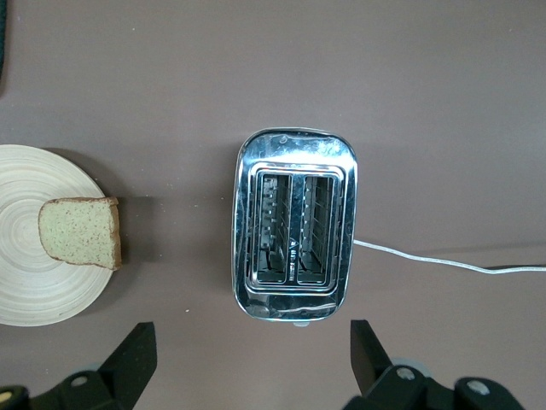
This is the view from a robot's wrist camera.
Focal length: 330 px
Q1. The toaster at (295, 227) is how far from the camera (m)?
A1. 0.422 m, roughly.

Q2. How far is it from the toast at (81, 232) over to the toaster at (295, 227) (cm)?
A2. Somewhere around 35.6 cm.

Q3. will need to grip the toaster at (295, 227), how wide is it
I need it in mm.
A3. I'd say 156 mm.

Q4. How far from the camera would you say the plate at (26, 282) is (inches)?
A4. The plate at (26, 282) sits about 22.3 in away.

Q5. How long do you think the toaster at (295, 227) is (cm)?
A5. Looks like 25.0 cm.

